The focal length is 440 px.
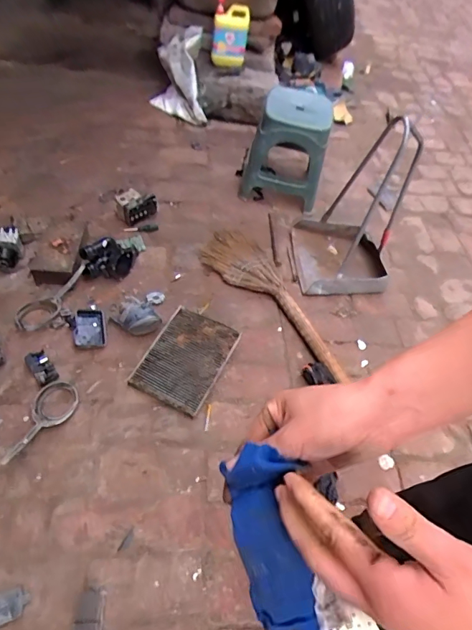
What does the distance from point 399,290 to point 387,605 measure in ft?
4.448

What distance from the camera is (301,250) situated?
1506mm

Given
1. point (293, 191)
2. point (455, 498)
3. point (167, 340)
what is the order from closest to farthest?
point (455, 498), point (167, 340), point (293, 191)

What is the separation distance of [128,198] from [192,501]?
0.940 metres

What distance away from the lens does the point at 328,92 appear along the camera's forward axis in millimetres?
2141

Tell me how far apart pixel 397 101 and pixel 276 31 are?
74.7 cm

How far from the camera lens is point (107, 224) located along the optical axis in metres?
1.486

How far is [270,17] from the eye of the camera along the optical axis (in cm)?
190.1

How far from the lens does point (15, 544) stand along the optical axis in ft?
2.839

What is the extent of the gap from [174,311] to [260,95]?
3.664 ft

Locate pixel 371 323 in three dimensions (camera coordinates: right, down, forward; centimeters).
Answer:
(43.4, 2.6, 140.6)

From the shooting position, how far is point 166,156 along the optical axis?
5.585ft

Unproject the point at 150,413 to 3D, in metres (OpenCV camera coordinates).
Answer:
(-0.215, 0.249, 1.112)

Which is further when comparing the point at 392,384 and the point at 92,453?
the point at 92,453

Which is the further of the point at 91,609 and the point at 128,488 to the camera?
the point at 128,488

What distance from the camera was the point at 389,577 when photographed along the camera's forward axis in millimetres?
242

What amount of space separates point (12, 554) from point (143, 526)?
9.96 inches

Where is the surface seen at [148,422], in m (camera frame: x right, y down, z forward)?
(-0.218, 0.268, 1.099)

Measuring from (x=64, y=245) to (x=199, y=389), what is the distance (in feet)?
1.947

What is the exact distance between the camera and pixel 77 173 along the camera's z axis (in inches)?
57.70

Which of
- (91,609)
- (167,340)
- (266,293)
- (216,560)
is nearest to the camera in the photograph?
(91,609)

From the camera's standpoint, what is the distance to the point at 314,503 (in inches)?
10.98

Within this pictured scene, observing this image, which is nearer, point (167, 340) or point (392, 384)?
point (392, 384)
